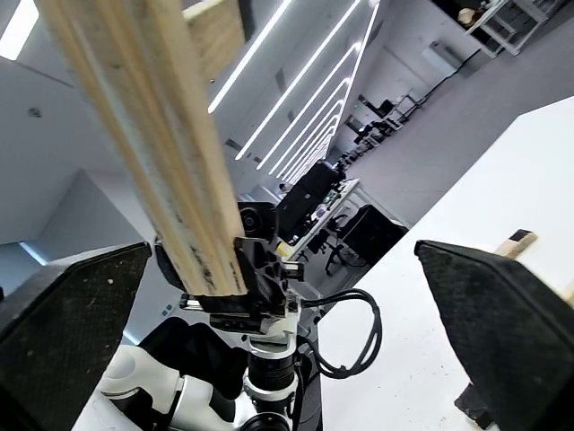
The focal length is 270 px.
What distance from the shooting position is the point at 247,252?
0.492 ft

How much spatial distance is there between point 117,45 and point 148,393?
36.2cm

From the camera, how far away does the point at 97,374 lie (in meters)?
0.070

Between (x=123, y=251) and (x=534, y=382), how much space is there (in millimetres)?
101

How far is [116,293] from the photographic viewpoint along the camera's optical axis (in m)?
0.078

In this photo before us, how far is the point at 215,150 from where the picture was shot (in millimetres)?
106

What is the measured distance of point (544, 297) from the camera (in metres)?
0.051

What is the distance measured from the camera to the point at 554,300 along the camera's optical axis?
5.0 centimetres

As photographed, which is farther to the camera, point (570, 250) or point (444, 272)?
point (570, 250)

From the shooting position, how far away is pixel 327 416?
0.424m

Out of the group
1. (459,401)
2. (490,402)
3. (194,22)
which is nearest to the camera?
(490,402)

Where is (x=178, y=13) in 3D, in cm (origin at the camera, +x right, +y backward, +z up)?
(-3.4, -8.7, 7.0)

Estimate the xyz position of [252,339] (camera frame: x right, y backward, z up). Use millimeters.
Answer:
(-36, -301, -119)

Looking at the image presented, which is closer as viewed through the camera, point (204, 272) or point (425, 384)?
point (204, 272)

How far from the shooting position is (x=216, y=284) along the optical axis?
141mm

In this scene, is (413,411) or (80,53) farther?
(413,411)

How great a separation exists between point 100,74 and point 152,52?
0.055 feet

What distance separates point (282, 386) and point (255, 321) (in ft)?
0.496

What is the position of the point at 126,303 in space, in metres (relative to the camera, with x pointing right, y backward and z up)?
(-0.048, -0.082, -0.022)

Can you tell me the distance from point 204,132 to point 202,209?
3.1 centimetres

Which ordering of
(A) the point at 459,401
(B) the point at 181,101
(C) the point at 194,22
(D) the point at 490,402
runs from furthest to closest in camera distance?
(A) the point at 459,401 → (C) the point at 194,22 → (B) the point at 181,101 → (D) the point at 490,402

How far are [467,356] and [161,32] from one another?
120mm

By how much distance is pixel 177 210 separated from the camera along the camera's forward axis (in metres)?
0.111
